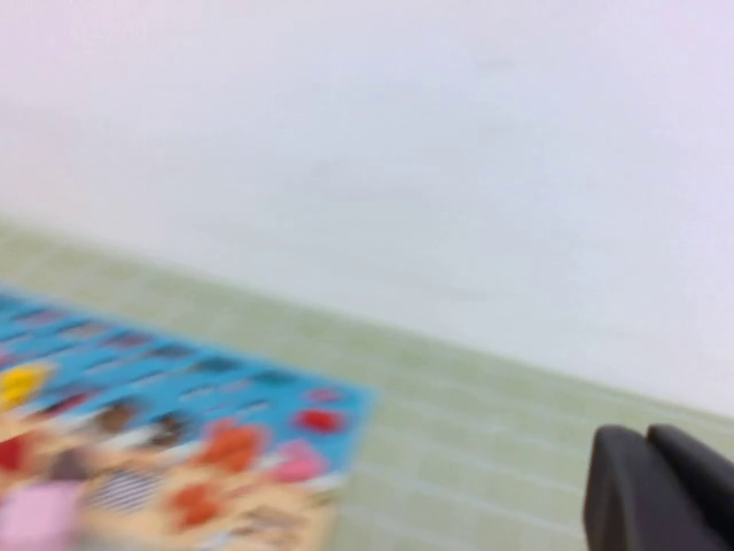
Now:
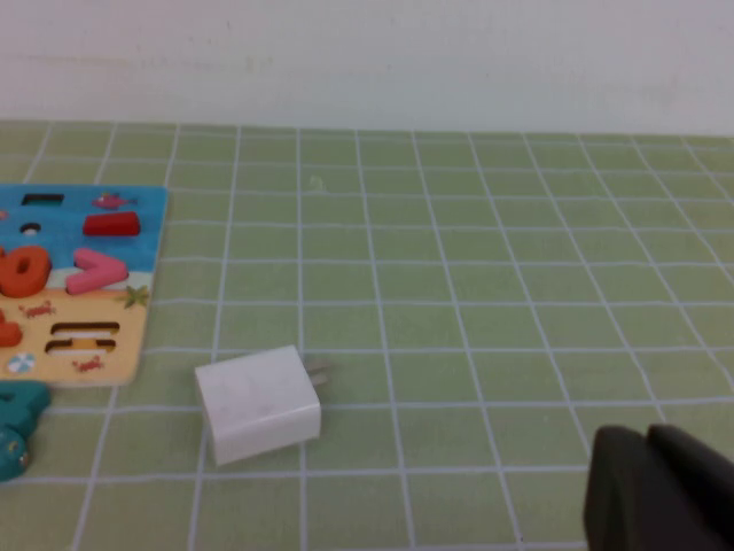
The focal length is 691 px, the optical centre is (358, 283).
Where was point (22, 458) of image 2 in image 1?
out of view
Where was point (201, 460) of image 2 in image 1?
out of view
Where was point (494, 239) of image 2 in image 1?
hidden
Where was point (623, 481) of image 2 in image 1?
on the gripper
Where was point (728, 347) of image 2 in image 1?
out of view
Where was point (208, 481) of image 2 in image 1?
out of view
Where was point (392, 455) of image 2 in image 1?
out of view
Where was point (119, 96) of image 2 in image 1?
[355, 297]
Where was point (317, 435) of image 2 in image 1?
out of view
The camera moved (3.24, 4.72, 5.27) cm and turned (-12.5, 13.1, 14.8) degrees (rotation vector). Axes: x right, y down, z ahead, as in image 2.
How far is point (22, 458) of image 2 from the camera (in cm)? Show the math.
Same point in image 1: out of view, so can't triangulate
Estimated depth ~ 33.2 cm
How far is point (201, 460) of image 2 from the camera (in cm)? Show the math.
Same point in image 1: out of view, so can't triangulate
Estimated depth ~ 34.9 cm
